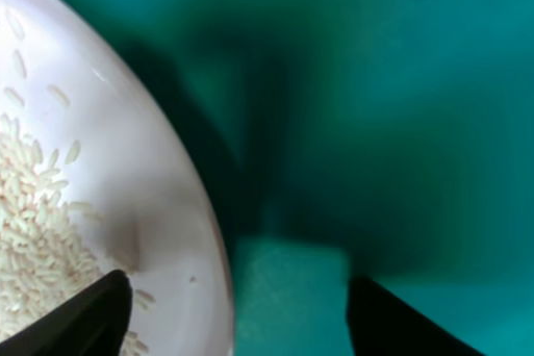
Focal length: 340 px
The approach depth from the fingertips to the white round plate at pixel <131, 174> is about 1.2 cm.
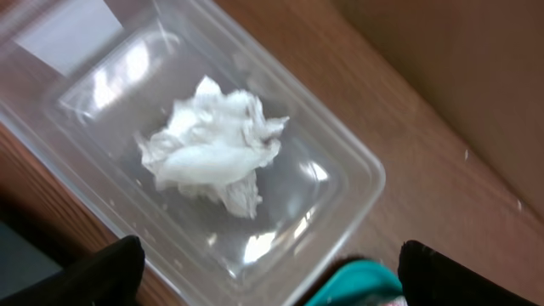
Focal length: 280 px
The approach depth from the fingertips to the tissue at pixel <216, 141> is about 19.9 cm.
